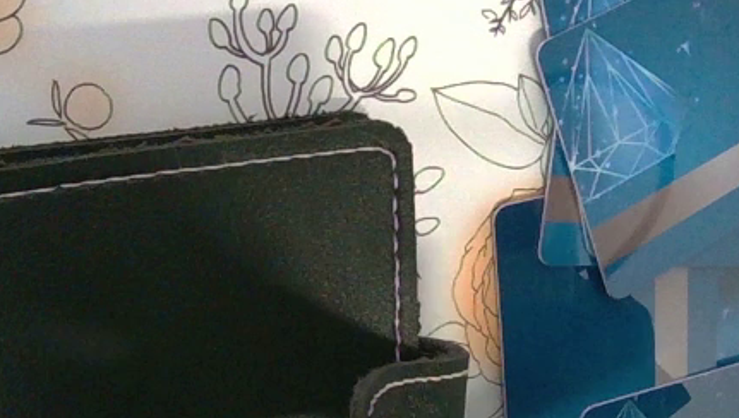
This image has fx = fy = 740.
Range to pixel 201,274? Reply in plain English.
Looking through the camera, pixel 201,274 is about 97 millimetres away.

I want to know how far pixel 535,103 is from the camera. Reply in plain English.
Pixel 535,103 appears at a camera distance of 137 millimetres.

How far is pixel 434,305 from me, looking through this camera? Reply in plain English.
In camera coordinates, pixel 434,305 has a depth of 138 millimetres.

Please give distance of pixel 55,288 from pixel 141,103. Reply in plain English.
The 3D distance between pixel 55,288 and pixel 141,103 comes to 33 millimetres.

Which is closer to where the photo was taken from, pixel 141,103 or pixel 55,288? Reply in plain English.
Looking at pixel 141,103 and pixel 55,288, the camera sits closer to pixel 55,288.

